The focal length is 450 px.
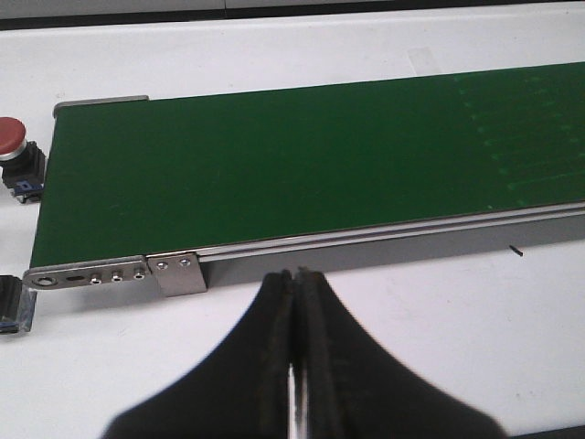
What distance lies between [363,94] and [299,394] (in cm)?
34.6

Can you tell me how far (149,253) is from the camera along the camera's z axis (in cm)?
31.1

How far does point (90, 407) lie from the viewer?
0.32 m

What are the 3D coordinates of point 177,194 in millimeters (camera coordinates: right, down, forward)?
(-87, -4, 339)

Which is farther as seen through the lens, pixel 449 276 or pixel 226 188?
pixel 449 276

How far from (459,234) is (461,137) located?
0.296ft

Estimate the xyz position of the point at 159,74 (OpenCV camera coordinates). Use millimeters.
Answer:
(-152, -142, 512)

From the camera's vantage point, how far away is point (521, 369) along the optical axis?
1.137 ft

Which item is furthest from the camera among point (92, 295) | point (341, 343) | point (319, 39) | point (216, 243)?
point (319, 39)

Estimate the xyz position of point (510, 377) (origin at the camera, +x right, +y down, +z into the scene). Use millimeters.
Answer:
(165, 135, 343)

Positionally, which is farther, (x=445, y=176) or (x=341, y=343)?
(x=445, y=176)

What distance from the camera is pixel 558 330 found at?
0.36 metres

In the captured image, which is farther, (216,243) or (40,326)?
(40,326)

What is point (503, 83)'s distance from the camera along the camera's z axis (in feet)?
1.37

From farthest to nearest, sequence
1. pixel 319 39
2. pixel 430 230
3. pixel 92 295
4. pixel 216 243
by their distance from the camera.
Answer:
pixel 319 39 → pixel 92 295 → pixel 430 230 → pixel 216 243

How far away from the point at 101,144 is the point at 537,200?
0.34 meters

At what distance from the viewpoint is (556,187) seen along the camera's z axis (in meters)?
0.35

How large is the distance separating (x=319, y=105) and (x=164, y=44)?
0.25 meters

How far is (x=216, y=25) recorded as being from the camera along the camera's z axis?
565 millimetres

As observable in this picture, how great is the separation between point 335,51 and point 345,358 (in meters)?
0.52

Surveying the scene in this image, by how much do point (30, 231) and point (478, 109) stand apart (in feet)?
1.34

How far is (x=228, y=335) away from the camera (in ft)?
0.28

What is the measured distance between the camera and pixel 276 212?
333mm
